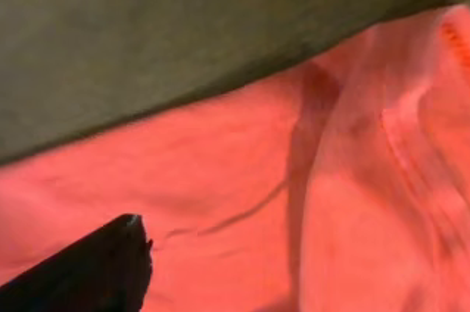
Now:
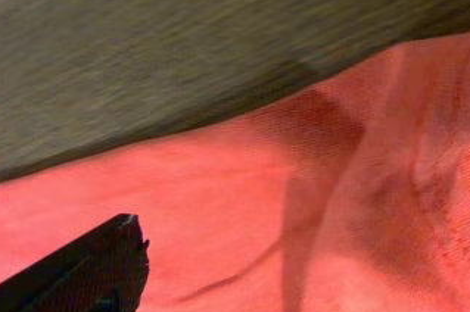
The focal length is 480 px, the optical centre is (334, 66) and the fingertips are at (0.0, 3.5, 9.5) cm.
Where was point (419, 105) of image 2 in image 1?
[385, 70]
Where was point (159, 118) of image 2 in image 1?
[194, 87]
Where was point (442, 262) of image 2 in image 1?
[406, 186]
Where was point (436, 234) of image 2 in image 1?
[400, 164]
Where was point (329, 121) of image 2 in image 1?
[322, 84]
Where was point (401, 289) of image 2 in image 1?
[375, 203]
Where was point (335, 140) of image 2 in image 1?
[326, 98]
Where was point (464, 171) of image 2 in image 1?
[420, 117]
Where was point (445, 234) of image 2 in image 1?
[407, 165]
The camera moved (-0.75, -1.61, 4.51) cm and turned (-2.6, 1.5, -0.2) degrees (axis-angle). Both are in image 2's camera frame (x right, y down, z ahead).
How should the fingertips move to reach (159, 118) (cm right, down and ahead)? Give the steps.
Same point in image 1: (194, 87)
Lens distortion: small
Without the rotation = (194, 87) rotated by (2.6, -1.5, 0.2) degrees = (180, 65)
Parallax in y = 65 − 118 = -53 px
Pixels from centre = 65 − 66 = -1 px
Depth = (focal length × move down − pixels from centre × move ahead) ÷ parallax = (480 × (-1.61) − (-1) × 4.51) ÷ (-53) = (-772.8 − (-4.51)) ÷ (-53) = -768.29 ÷ (-53) = 14.5 cm
Right of the camera = (x − centre x) × depth ÷ focal length = (159 − 334) × 14.5 ÷ 480 = -5.3 cm
Down from the camera = (y − centre y) × depth ÷ focal length = (118 − 66) × 14.5 ÷ 480 = 1.6 cm
From the fingertips = (right, down, depth) − fingertips = (-5.3, 1.6, 14.5) − (0.0, 3.5, 9.5) = (-5.3, -1.9, 5.0) cm
Would closing now pinch that exact spot? no
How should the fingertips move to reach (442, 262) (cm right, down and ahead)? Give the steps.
Same point in image 1: (406, 186)
Lens distortion: small
Without the rotation = (406, 186) rotated by (2.6, -1.5, 0.2) degrees = (392, 163)
Parallax in y = 163 − 262 = -99 px
Pixels from centre = 163 − 66 = 97 px
Depth = (focal length × move down − pixels from centre × move ahead) ÷ parallax = (480 × (-1.61) − 97 × 4.51) ÷ (-99) = (-772.8 − 437.47) ÷ (-99) = -1210.27 ÷ (-99) = 12.2 cm
Right of the camera = (x − centre x) × depth ÷ focal length = (442 − 334) × 12.2 ÷ 480 = 2.7 cm
Down from the camera = (y − centre y) × depth ÷ focal length = (262 − 66) × 12.2 ÷ 480 = 5.0 cm
From the fingertips = (right, down, depth) − fingertips = (2.7, 5.0, 12.2) − (0.0, 3.5, 9.5) = (2.7, 1.5, 2.7) cm
Would closing now pinch that exact spot? no
